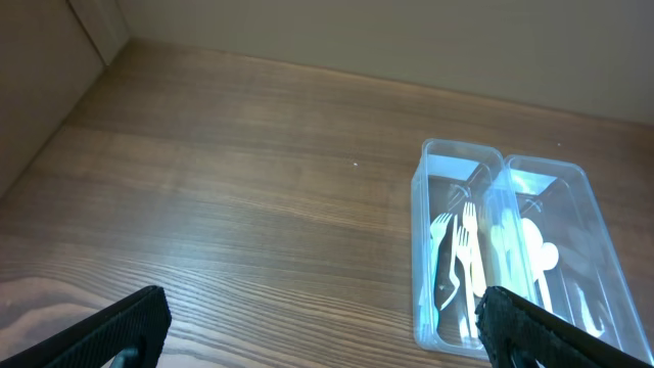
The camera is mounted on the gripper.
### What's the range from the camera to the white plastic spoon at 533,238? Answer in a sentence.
In this image, the depth of the white plastic spoon at 533,238 is roughly 22.0 inches.

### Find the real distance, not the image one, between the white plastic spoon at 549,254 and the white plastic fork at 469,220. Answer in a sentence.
Going straight from the white plastic spoon at 549,254 to the white plastic fork at 469,220 covers 5.4 inches.

